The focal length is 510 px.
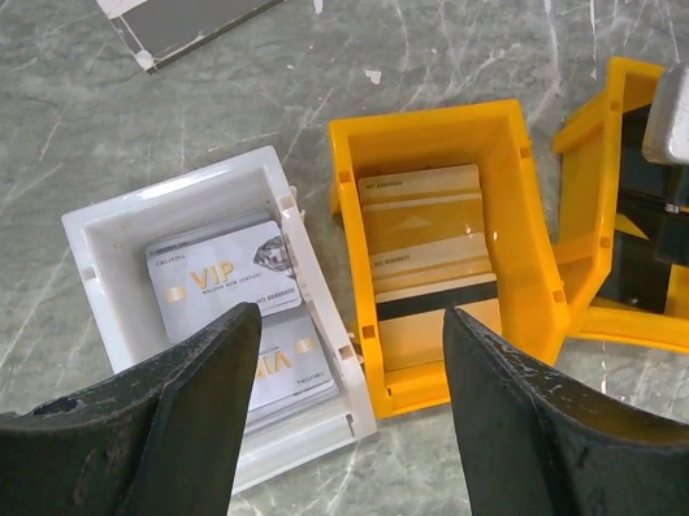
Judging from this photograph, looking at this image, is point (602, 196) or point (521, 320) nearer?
point (602, 196)

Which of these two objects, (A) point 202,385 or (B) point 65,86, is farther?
(B) point 65,86

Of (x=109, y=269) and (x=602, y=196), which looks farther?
(x=602, y=196)

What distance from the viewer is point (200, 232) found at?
0.334 metres

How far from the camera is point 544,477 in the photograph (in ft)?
0.220

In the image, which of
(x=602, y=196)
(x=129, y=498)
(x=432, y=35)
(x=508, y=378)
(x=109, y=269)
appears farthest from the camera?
(x=432, y=35)

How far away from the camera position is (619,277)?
377 mm

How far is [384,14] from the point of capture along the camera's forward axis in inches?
15.47

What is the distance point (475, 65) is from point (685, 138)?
22.5 cm

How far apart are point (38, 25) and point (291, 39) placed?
0.597 feet

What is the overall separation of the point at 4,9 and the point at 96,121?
4.23 inches

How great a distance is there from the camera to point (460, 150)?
34.1 centimetres

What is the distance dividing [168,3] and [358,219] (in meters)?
0.226

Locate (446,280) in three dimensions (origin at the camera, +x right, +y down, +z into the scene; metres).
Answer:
(0.069, 0.015, 0.345)

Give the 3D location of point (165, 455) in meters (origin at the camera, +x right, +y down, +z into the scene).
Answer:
(-0.027, 0.030, 0.078)

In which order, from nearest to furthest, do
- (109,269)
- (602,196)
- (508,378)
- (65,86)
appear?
(508,378), (109,269), (602,196), (65,86)

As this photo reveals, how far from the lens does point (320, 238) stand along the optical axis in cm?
36.3

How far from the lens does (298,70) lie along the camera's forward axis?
38.0cm

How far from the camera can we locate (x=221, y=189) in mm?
297

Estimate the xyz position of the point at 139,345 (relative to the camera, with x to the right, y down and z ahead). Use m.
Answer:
(-0.112, 0.048, 0.281)

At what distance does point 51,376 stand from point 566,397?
345 mm

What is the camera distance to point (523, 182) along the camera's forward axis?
302mm

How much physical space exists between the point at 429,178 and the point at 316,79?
0.116 meters
